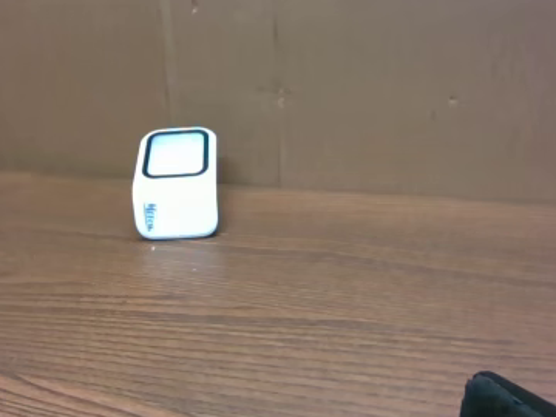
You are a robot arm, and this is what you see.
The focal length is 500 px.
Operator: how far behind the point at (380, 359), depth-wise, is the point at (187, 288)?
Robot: 8.4 cm
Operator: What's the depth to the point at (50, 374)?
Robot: 34.9 cm
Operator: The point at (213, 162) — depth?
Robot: 54.3 cm
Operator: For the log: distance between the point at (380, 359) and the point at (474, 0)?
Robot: 37.2 cm
